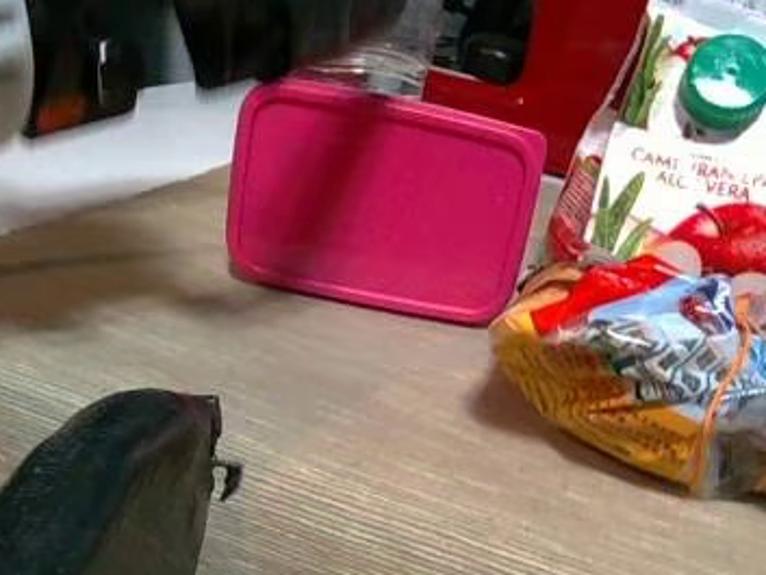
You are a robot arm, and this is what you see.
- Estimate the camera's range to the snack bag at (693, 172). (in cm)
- The depth is 28.4 centimetres.
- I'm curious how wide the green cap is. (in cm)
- Around 2.6 centimetres across.
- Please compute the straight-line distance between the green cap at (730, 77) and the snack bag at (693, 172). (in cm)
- It comes to 3.2 centimetres.
